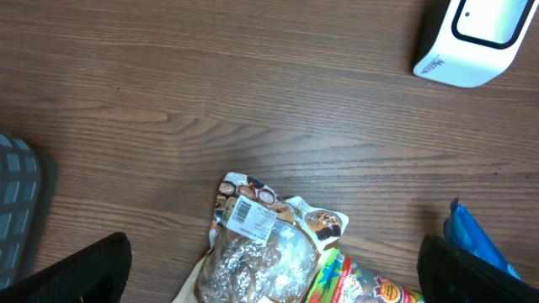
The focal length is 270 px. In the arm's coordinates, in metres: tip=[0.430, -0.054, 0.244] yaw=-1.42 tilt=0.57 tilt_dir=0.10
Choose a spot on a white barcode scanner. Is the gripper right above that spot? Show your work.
White barcode scanner: pixel (470, 54)
Where the gripper would land: (263, 203)
Gap right in the image ≈ 0.226 m
Gap up in the image ≈ 0.168 m
Image right, in the arm's axes = (cos(yaw), sin(yaw)) = (cos(-1.42), sin(-1.42)) = (0.150, -0.989)
Image up, in the arm's axes = (-sin(yaw), cos(yaw)) = (0.989, 0.150)
Move = gap right * image right + gap up * image up = 0.226 * (0.150, -0.989) + 0.168 * (0.989, 0.150) = (0.200, -0.198) m
New position = tip + move = (0.430, -0.054) + (0.200, -0.198) = (0.630, -0.252) m
Distance to move = sqrt(0.200^2 + (-0.198)^2) = 0.281 m
Lined up (within 0.02 m)? 0.281 >= 0.02, so no
